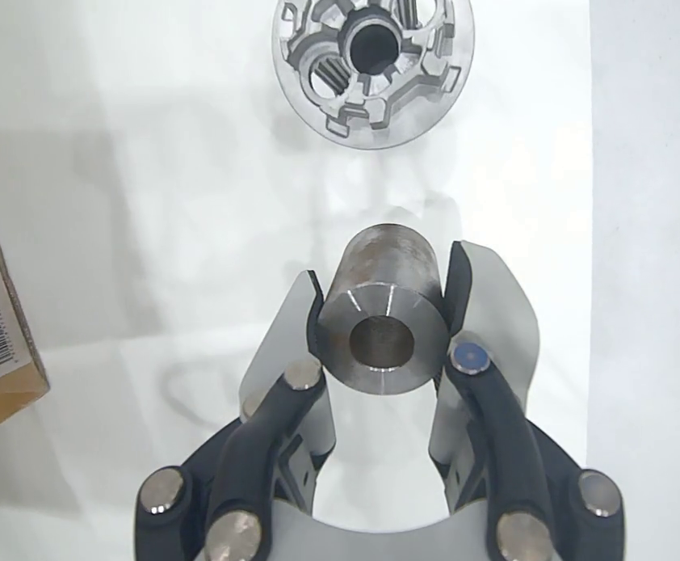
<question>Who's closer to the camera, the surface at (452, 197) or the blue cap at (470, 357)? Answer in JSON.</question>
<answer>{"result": "blue cap at (470, 357)"}</answer>
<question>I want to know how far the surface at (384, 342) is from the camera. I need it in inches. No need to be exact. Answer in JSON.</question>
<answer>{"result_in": 4}</answer>
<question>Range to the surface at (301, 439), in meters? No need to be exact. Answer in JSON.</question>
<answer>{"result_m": 0.08}</answer>
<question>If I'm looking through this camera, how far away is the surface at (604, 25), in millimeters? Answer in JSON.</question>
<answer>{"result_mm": 584}</answer>
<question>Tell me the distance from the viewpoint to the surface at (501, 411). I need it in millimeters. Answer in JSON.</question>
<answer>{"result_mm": 73}</answer>
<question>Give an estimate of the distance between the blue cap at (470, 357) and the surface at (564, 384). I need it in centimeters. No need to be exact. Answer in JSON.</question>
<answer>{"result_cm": 13}</answer>
